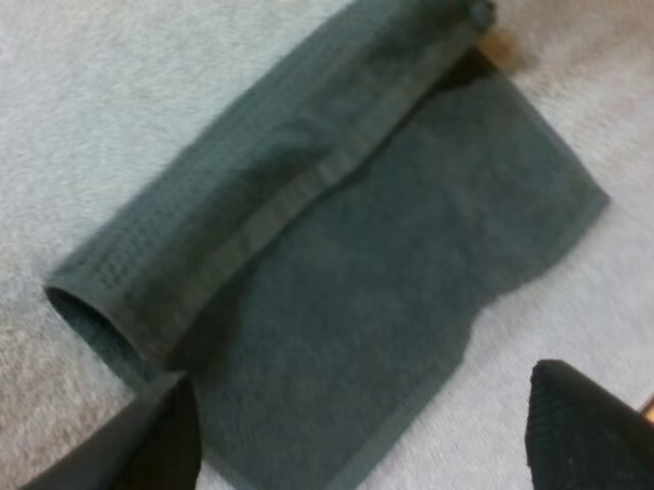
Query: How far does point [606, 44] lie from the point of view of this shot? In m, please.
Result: 0.412 m
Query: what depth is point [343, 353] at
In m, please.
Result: 0.342 m
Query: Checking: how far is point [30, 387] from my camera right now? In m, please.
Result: 0.305 m
